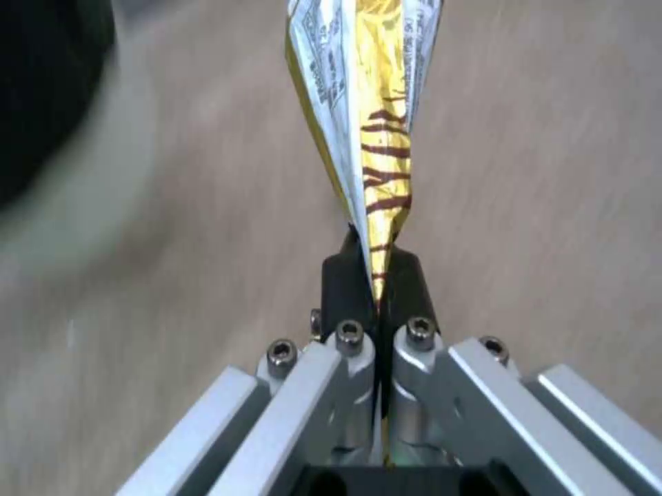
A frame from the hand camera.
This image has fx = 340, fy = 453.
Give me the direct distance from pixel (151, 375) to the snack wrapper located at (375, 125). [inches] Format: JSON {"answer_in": 15.1}
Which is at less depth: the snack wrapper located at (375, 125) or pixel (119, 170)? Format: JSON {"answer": "snack wrapper located at (375, 125)"}
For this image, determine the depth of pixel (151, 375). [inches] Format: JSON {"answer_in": 15.2}
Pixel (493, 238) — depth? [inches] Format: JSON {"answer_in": 18.2}
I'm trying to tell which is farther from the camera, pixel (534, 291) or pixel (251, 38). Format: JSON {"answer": "pixel (251, 38)"}
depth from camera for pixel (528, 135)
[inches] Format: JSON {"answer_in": 22.0}
